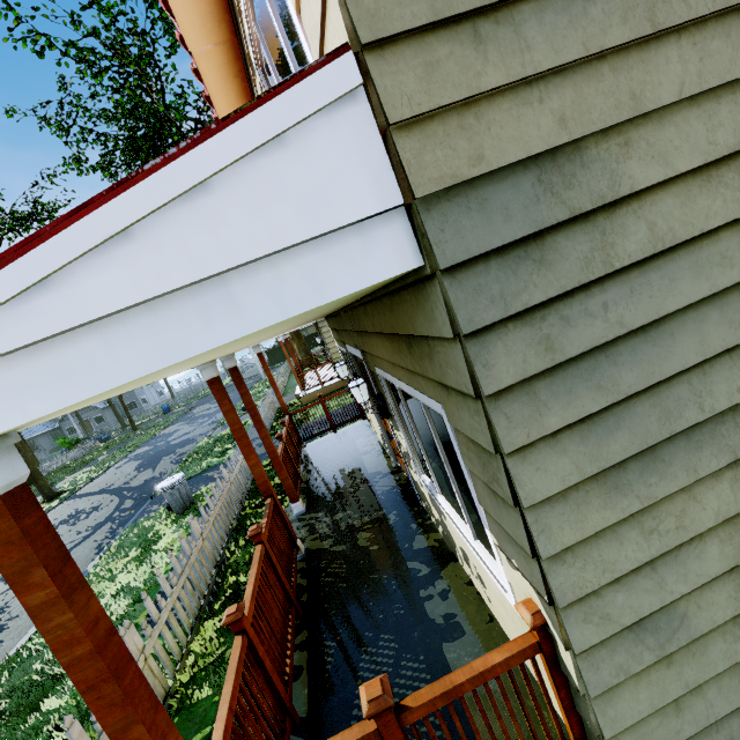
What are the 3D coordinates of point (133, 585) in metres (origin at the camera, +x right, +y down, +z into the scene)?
(-4.48, 4.08, 7.01)

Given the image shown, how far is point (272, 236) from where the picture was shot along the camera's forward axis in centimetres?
123

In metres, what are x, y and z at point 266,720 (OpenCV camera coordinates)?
(-0.69, 2.35, 2.48)

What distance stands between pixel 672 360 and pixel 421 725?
2770mm

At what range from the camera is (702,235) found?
1498mm

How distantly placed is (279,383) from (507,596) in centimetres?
2148

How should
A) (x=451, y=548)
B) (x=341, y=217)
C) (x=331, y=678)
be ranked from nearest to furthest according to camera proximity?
1. (x=341, y=217)
2. (x=331, y=678)
3. (x=451, y=548)

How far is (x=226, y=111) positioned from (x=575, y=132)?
5.06m

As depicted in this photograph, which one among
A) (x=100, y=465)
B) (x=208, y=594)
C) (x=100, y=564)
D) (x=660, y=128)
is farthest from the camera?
(x=100, y=465)

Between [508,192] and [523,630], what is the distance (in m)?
2.47

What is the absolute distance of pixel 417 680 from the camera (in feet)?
9.12

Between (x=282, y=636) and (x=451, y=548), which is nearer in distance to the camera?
(x=282, y=636)

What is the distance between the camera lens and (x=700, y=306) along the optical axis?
1.53m

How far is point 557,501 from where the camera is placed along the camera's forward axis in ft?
5.00

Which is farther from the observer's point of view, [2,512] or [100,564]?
[100,564]

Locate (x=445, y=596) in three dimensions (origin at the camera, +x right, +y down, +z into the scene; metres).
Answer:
(0.70, 2.08, 3.41)

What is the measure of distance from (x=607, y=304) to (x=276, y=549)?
398cm

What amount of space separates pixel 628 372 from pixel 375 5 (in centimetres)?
160

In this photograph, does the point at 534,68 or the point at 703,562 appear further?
the point at 703,562

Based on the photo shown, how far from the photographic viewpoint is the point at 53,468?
30.0m

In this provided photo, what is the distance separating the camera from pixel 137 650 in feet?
12.5

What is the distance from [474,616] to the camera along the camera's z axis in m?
3.10

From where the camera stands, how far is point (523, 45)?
1.28 m
